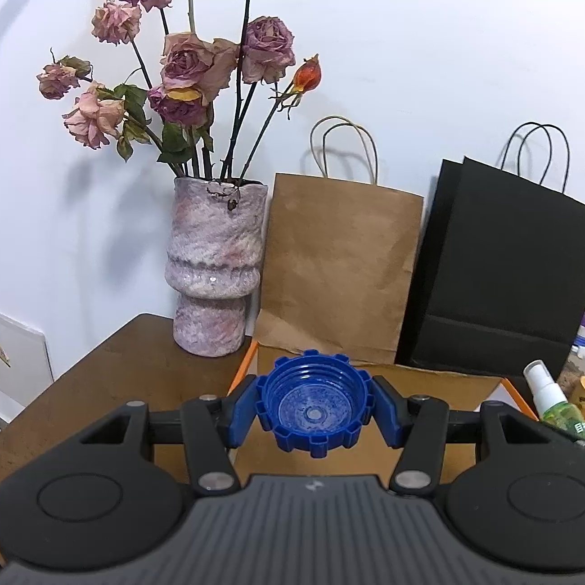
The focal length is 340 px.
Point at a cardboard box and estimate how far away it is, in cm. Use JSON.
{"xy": [258, 456], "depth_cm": 30.7}
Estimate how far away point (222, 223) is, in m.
0.382
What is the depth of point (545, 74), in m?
0.365
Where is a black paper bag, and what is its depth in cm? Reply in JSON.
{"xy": [506, 267], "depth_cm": 37.9}
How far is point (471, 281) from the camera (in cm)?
39.0
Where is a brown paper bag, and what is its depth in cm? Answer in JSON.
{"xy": [341, 242], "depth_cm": 44.0}
